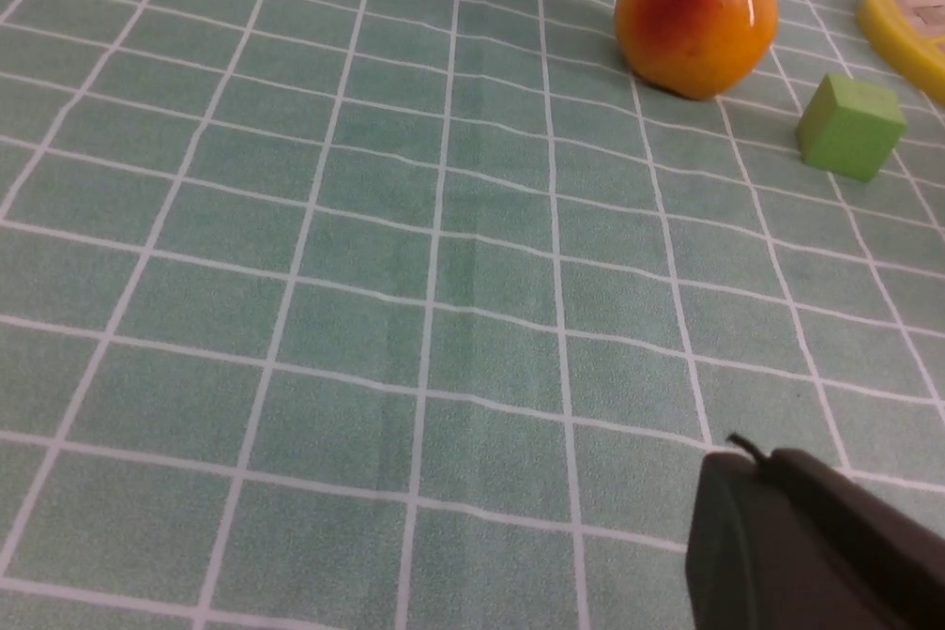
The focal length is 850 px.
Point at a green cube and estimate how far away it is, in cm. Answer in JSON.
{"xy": [851, 126], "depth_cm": 39.9}
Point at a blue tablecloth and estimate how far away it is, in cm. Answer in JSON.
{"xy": [344, 329], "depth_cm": 27.6}
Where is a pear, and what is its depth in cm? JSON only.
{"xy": [696, 21], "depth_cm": 39.8}
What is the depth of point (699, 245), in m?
0.351
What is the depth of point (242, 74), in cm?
36.8
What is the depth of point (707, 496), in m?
0.110
